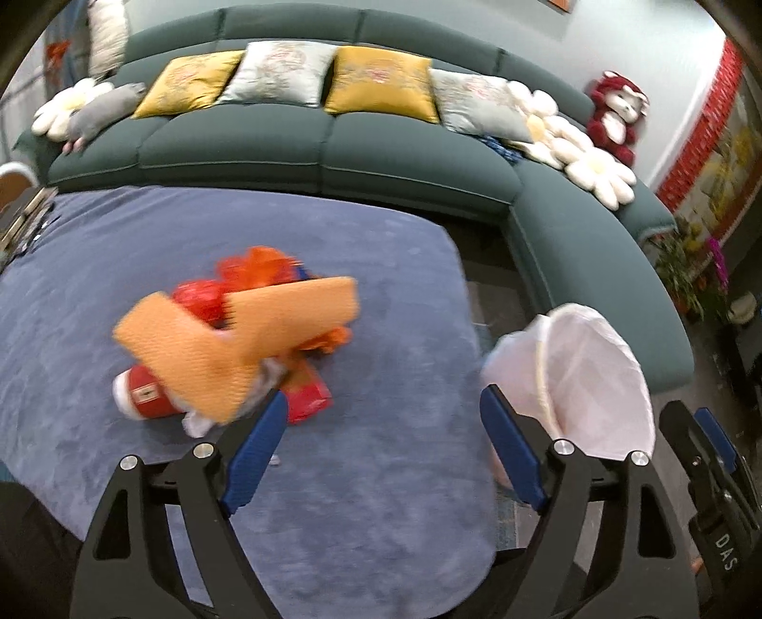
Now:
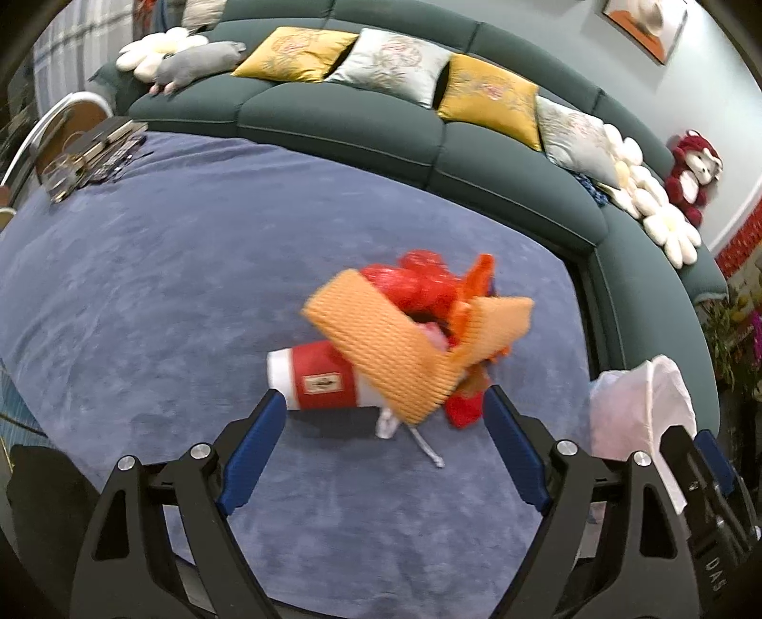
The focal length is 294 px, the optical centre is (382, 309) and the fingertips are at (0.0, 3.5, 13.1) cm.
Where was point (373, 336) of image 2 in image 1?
[164, 347]
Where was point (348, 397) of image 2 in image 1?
[164, 403]
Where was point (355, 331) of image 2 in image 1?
[150, 345]
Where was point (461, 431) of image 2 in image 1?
[297, 427]
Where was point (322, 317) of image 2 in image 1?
[123, 339]
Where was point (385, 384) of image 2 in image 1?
[178, 388]
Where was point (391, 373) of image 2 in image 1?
[181, 377]
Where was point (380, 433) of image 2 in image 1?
[191, 433]
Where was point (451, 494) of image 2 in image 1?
[293, 492]
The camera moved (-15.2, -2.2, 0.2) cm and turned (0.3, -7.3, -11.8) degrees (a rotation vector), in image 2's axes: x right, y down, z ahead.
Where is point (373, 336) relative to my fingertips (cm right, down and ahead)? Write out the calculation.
In image 1: (164, 347)
Lens distortion: too large to triangulate
Depth ≈ 21.1 cm
Right of the camera = (x - centre x) * depth / focal length = (373 - 382) * 21.1 / 294 = -0.6 cm
Down from the camera = (y - centre y) * depth / focal length = (336 - 309) * 21.1 / 294 = 1.9 cm
Offset = (right, down, depth) - fingertips = (-0.6, 1.9, 21.1) - (0.0, 3.5, 13.1) = (-0.6, -1.6, 8.0) cm
Would closing now pinch that exact spot? no
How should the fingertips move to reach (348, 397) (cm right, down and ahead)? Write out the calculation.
In image 1: (164, 403)
Lens distortion: too large to triangulate
Depth ≈ 22.0 cm
Right of the camera ≈ -2.6 cm
Down from the camera ≈ 6.9 cm
Offset = (right, down, depth) - fingertips = (-2.6, 6.9, 22.0) - (0.0, 3.5, 13.1) = (-2.6, 3.4, 8.9) cm
Would closing now pinch that exact spot? no
